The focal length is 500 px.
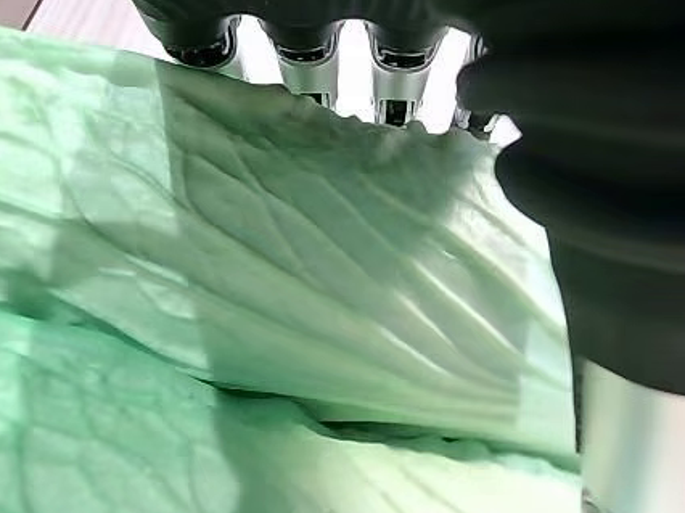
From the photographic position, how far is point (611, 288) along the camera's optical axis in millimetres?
54

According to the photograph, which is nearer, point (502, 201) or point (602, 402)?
point (602, 402)

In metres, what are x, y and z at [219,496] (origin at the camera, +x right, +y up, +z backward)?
(-0.022, -0.043, -0.088)

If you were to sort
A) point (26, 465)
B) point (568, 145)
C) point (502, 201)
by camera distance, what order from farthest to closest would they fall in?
point (502, 201), point (26, 465), point (568, 145)

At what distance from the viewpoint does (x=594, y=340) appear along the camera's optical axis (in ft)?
0.195

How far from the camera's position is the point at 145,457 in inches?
3.56

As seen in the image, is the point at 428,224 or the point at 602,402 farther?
the point at 428,224

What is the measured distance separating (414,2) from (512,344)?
65 mm

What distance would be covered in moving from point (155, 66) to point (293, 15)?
41mm

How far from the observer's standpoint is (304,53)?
0.113m

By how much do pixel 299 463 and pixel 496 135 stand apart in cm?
9.7

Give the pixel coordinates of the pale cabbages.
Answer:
(230, 282)

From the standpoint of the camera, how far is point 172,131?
11.1 centimetres

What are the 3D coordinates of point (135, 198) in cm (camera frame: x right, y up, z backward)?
(-4.4, 1.2, -10.8)

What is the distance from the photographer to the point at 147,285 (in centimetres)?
10.3

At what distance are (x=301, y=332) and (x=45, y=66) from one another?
0.084 meters

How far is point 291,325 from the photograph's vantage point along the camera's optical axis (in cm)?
10.0

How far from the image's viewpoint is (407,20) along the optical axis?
92 mm
